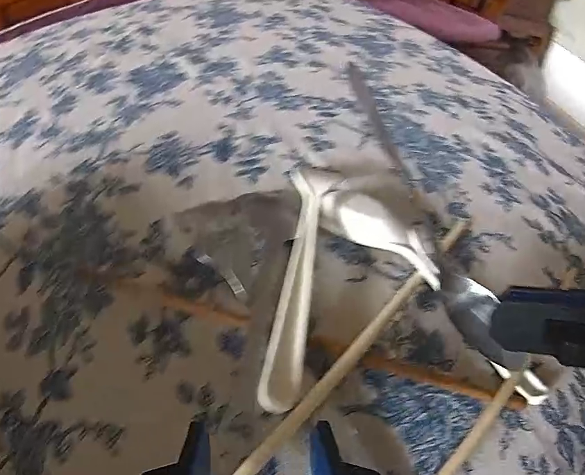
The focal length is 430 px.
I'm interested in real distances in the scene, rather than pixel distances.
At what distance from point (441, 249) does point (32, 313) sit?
20.4 centimetres

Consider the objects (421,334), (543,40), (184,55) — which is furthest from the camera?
(543,40)

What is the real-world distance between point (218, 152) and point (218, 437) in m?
0.172

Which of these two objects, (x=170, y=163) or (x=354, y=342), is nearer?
(x=354, y=342)

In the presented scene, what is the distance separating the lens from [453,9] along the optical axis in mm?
1020

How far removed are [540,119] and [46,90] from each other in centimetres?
46.2

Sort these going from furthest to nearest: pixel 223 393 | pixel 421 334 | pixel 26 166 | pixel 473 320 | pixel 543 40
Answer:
1. pixel 543 40
2. pixel 26 166
3. pixel 421 334
4. pixel 223 393
5. pixel 473 320

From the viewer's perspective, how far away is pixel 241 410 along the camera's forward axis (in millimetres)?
149

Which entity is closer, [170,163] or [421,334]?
[421,334]

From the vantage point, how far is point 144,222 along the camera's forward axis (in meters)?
0.211

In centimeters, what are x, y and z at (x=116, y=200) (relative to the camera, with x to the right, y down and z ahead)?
(-9.6, -2.4, 22.2)

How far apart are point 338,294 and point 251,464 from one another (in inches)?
3.41

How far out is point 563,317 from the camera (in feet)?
0.348

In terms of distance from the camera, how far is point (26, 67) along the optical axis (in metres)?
0.360

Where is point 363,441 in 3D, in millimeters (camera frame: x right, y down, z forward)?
(28, 75, 145)

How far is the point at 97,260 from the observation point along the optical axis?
19.2 cm

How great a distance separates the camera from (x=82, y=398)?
14.4 cm

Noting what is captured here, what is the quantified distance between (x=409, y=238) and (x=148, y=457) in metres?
0.153

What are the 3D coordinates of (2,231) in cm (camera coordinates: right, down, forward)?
(-16.1, -1.2, 20.1)

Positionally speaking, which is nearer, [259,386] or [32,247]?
[259,386]

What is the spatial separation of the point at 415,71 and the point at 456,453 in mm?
352

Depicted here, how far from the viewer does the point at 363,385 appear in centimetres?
16.1

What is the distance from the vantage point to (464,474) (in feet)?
0.453
